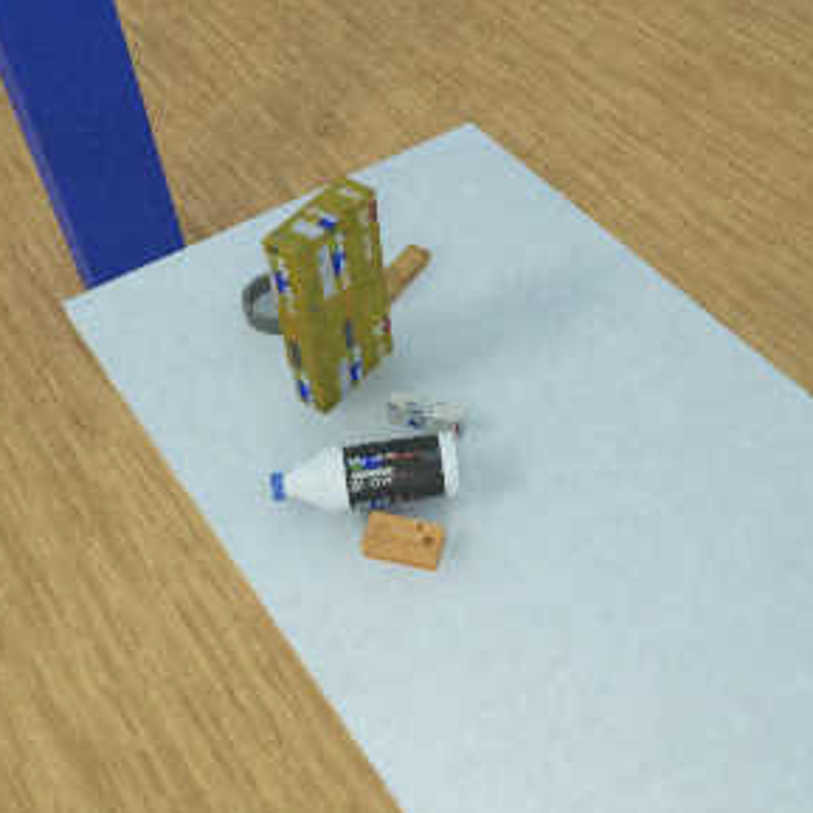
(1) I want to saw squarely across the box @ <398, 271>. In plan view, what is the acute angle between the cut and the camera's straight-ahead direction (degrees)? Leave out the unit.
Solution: 58
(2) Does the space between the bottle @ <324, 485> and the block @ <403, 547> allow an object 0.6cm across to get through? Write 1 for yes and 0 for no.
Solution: 1
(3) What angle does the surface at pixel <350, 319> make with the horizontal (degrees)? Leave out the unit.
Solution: 90
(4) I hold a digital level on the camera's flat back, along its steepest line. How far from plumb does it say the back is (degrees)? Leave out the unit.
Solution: 49
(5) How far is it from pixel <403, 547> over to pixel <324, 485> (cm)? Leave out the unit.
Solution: 10.5
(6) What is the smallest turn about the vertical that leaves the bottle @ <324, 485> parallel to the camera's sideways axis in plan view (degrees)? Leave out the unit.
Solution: 6
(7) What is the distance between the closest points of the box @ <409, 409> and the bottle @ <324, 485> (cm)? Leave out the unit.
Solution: 2.6
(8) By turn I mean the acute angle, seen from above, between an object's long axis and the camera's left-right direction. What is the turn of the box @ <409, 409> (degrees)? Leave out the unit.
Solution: 22
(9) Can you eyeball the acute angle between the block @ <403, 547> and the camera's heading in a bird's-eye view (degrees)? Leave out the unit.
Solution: 68
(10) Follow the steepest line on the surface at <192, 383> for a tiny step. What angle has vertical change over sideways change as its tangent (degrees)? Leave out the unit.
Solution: 0
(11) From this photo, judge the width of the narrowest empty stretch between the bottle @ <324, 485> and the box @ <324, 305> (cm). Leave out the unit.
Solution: 8.7
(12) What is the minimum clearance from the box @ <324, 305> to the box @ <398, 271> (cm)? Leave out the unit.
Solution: 4.8
